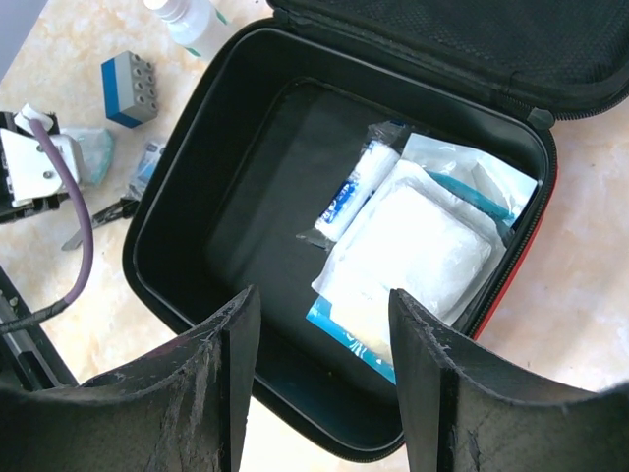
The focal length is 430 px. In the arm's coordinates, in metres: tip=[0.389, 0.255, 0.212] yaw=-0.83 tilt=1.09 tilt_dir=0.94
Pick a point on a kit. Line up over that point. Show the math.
Kit: at (475, 69)
Spot straight below the gripper: (416, 308)
Gap right in the picture ≈ 0.055 m
Gap up in the picture ≈ 0.126 m
Picture right, in the arm's axes = (cos(yaw), sin(yaw)) = (cos(-0.83), sin(-0.83)) = (0.675, -0.738)
Picture up, in the arm's axes = (-sin(yaw), cos(yaw)) = (0.738, 0.675)
Move = gap right * picture right + gap up * picture up = 0.055 * (0.675, -0.738) + 0.126 * (0.738, 0.675) = (0.130, 0.044) m
Target = tip + move = (0.389, 0.255) + (0.130, 0.044) = (0.519, 0.299) m
Length of the move = sqrt(0.130^2 + 0.044^2) = 0.137 m
Lined up already (within 0.02 m)? 0.137 >= 0.02, so no
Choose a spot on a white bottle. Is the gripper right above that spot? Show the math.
White bottle: at (198, 24)
Spot straight below the gripper: (416, 308)
Gap right in the picture ≈ -0.159 m
Gap up in the picture ≈ 0.232 m
Picture right, in the arm's axes = (cos(yaw), sin(yaw)) = (cos(-0.83), sin(-0.83)) = (0.675, -0.738)
Picture up, in the arm's axes = (-sin(yaw), cos(yaw)) = (0.738, 0.675)
Move = gap right * picture right + gap up * picture up = -0.159 * (0.675, -0.738) + 0.232 * (0.738, 0.675) = (0.064, 0.274) m
Target = tip + move = (0.389, 0.255) + (0.064, 0.274) = (0.453, 0.529) m
Length of the move = sqrt(0.064^2 + 0.274^2) = 0.281 m
Lined up (within 0.02 m)? 0.281 >= 0.02, so no
